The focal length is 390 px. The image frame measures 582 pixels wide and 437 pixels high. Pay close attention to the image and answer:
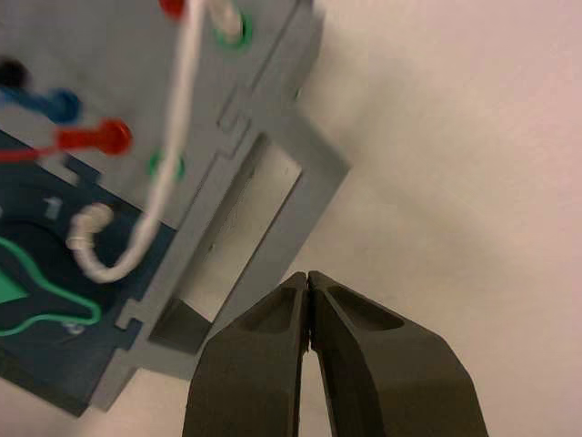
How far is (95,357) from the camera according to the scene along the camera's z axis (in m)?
0.182

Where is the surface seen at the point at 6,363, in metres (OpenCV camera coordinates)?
(-0.136, 0.069, 0.182)

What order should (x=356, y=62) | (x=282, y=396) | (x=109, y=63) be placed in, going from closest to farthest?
(x=282, y=396) → (x=109, y=63) → (x=356, y=62)

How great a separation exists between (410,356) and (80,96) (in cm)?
15.4

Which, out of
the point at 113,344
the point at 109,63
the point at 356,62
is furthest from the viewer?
the point at 356,62

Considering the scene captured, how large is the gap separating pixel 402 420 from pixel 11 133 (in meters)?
0.178

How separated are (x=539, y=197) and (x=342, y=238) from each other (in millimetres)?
124

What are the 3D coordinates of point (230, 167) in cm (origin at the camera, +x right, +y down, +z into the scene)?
(-2.5, -2.1, 16.0)

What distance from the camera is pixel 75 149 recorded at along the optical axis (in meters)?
0.160

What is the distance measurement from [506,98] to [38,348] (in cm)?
28.2

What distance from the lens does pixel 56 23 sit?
148 mm

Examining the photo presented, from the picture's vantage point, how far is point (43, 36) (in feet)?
0.491

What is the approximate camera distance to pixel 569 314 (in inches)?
10.06

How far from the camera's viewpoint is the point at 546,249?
247 mm

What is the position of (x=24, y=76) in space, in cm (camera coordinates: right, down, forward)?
(-10.8, -5.8, 15.3)

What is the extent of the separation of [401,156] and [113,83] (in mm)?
163

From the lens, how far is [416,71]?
22.5 cm

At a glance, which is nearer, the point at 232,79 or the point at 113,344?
the point at 232,79

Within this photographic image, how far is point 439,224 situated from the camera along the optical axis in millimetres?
245

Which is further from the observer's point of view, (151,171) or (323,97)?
(323,97)

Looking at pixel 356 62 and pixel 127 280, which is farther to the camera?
pixel 356 62

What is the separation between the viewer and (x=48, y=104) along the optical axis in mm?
153

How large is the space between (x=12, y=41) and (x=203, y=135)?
0.083m
